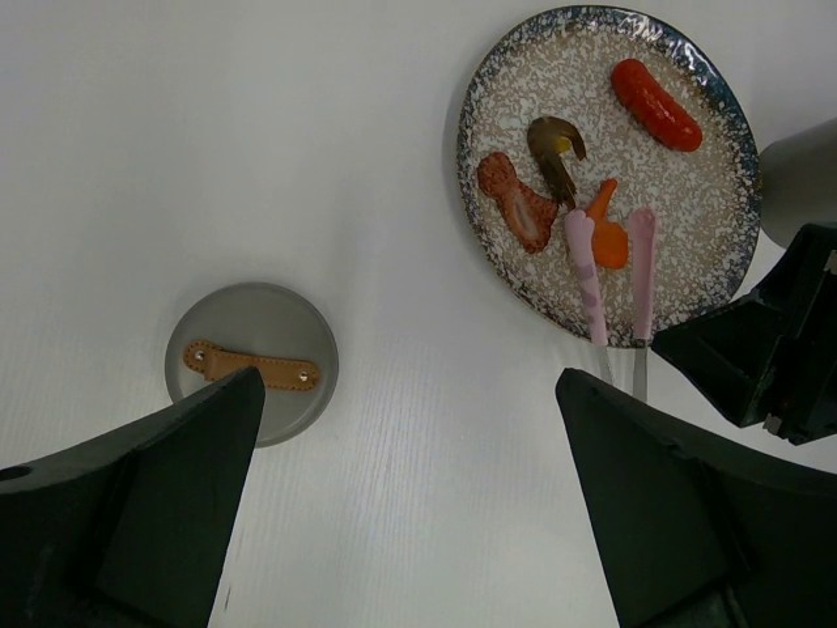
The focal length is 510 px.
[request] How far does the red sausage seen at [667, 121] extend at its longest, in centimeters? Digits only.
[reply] 9.2
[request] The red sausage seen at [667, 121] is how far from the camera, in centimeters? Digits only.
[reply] 39.9
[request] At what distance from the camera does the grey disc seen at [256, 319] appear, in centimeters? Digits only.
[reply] 32.3
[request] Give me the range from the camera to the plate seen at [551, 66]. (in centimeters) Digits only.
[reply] 40.2
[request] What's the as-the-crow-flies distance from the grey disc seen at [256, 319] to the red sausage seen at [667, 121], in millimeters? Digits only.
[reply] 346
